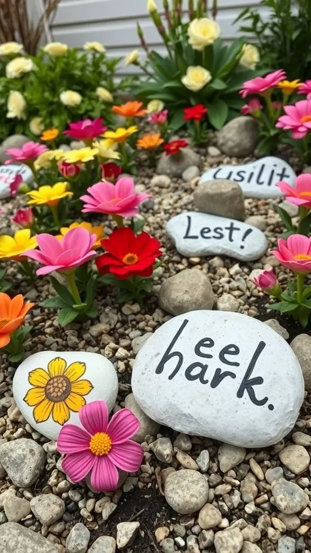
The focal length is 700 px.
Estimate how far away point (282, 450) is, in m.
0.58
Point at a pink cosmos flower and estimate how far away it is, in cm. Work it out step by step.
Location: (100, 445)
Opposite edges: (75, 481), (127, 409)
Span in the image = sqrt((127 - 75)^2 + (481 - 409)^2) = 89 px
Real span ≈ 7.0 cm
Distance = focal length * real span / span in the image = 700 * 7.0 / 89 = 55.1 cm
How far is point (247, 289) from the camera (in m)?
0.74
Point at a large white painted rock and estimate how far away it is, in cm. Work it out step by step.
Location: (220, 378)
Opposite edges: (136, 359), (303, 398)
Span in the image = sqrt((303 - 136)^2 + (398 - 359)^2) = 171 px
Real span ≈ 14.2 cm
Distance = focal length * real span / span in the image = 700 * 14.2 / 171 = 58.1 cm
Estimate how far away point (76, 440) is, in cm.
56.1
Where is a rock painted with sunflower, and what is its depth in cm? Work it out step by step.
Location: (61, 388)
Opposite edges: (16, 402), (114, 370)
Span in the image = sqrt((114 - 16)^2 + (402 - 370)^2) = 103 px
Real span ≈ 9.0 cm
Distance = focal length * real span / span in the image = 700 * 9.0 / 103 = 61.2 cm
